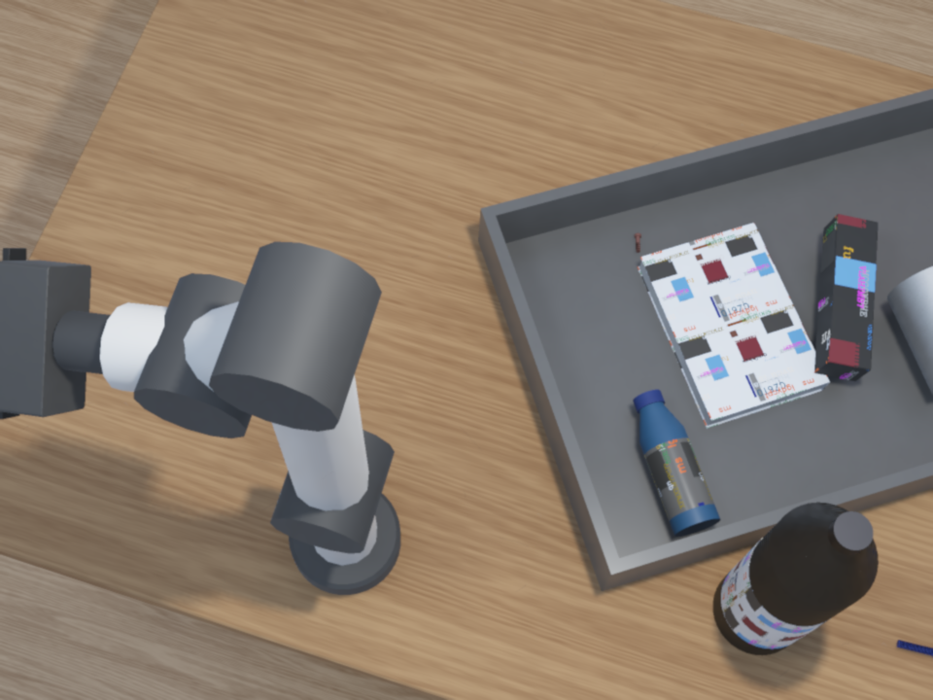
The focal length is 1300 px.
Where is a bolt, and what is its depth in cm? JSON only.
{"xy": [915, 647], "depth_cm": 124.9}
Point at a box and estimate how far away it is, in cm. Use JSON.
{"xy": [846, 298], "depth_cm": 132.4}
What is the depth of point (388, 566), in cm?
124.3
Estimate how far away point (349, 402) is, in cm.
87.0
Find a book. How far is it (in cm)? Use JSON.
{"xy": [731, 325], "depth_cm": 135.2}
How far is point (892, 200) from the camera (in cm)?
144.2
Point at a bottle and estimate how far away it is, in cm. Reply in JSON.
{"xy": [796, 578], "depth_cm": 103.1}
